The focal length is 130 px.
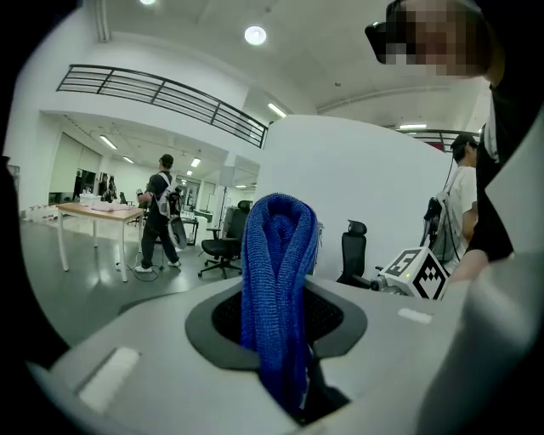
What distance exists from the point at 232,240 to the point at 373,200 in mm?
1888

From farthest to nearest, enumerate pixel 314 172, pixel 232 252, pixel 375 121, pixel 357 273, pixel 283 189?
pixel 375 121
pixel 283 189
pixel 314 172
pixel 232 252
pixel 357 273

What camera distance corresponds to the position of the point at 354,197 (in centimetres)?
158.1

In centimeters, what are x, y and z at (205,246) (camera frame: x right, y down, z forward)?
(-94.8, 46.0, 160.7)

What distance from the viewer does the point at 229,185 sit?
232.2 cm

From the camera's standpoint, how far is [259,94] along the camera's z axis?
3646mm

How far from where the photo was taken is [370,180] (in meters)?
1.435

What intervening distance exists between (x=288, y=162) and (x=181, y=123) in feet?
8.236

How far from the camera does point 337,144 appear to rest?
1.825 m

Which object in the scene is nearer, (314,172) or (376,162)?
(376,162)

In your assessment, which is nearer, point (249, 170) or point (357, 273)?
point (357, 273)

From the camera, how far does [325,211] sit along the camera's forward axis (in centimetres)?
187.2

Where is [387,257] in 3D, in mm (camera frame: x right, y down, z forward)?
(1333, 527, 1182)

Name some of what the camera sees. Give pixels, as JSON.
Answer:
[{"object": "cloth", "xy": [276, 279]}]

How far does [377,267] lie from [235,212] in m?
2.218

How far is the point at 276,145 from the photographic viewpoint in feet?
9.821

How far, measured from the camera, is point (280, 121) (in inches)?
120.21

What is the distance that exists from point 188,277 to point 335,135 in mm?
3134
